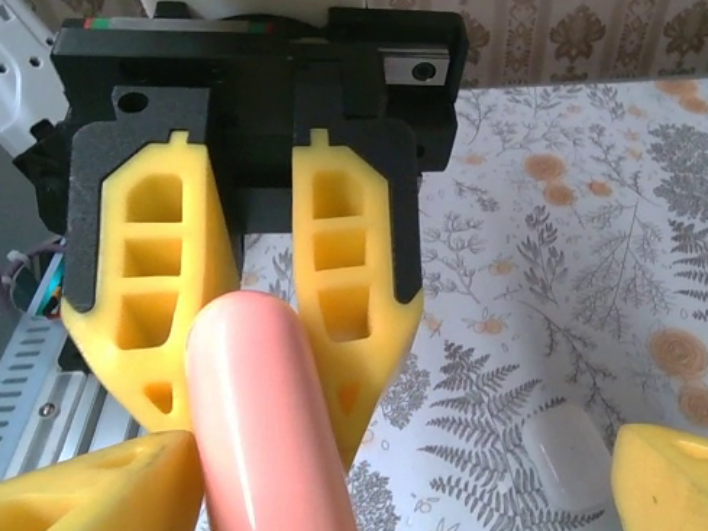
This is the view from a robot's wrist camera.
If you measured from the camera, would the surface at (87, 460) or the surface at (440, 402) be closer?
Should be the surface at (87, 460).
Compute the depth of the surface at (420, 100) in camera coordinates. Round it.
About 6 in.
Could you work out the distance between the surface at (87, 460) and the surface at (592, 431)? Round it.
Just about 12 in.
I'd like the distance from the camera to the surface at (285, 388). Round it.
That's 4 in.
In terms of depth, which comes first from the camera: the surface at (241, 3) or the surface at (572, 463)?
the surface at (241, 3)
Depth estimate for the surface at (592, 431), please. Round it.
Around 13 in.
